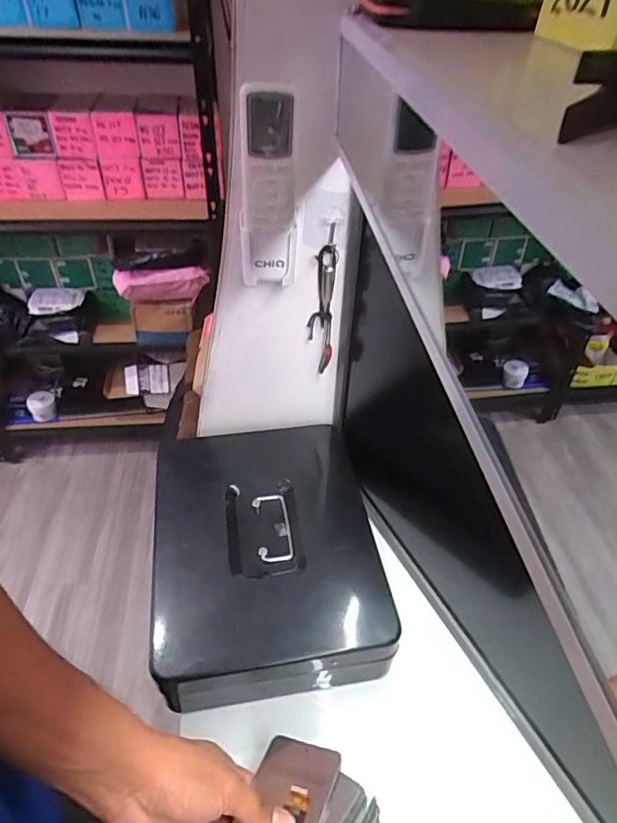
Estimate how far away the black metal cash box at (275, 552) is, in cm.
59.1
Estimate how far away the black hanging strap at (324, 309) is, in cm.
58.7
